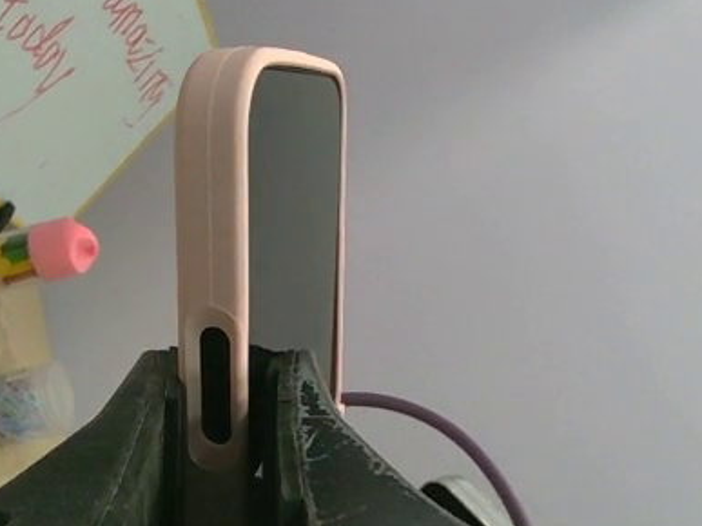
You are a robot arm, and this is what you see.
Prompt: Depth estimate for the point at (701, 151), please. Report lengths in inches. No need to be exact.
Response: Its depth is about 34 inches.

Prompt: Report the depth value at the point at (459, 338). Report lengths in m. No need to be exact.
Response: Estimated at 0.82 metres.

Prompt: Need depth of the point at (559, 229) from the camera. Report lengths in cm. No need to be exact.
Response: Maybe 84 centimetres.

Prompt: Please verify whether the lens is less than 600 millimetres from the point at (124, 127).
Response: nope

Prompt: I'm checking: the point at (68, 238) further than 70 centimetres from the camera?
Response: nope

